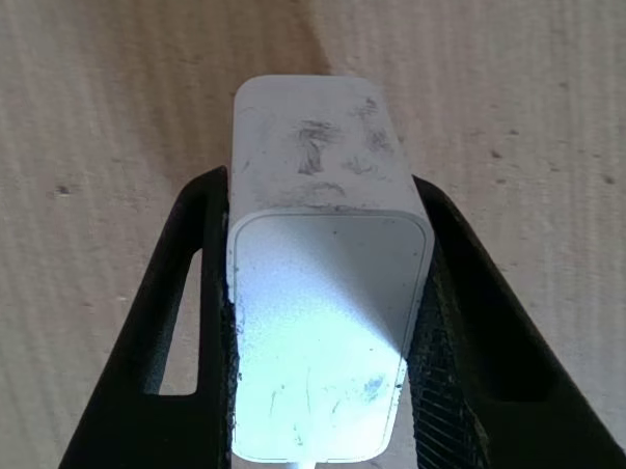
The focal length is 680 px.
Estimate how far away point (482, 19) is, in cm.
13.3
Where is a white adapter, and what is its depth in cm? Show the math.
Pixel: (329, 244)
Endpoints: (228, 286), (423, 286)
Span in pixels = 423 - 228 = 195 px
Actual span: about 2.8 cm
Depth = focal length * actual span / span in pixels = 680 * 2.8 / 195 = 9.8 cm
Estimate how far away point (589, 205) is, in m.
0.145
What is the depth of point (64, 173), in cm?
14.2
